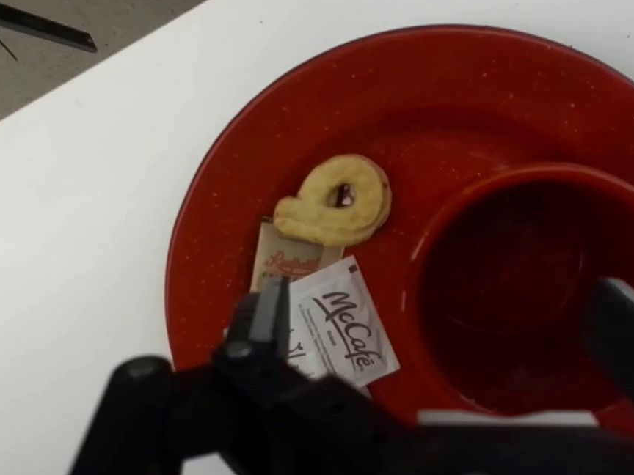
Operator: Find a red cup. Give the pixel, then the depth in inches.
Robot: (516, 266), 9 inches
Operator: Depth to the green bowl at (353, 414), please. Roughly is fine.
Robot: This photo doesn't show any green bowl.
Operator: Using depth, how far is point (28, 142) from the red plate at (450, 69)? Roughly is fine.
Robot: 9 inches
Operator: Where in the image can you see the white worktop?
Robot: (45, 266)
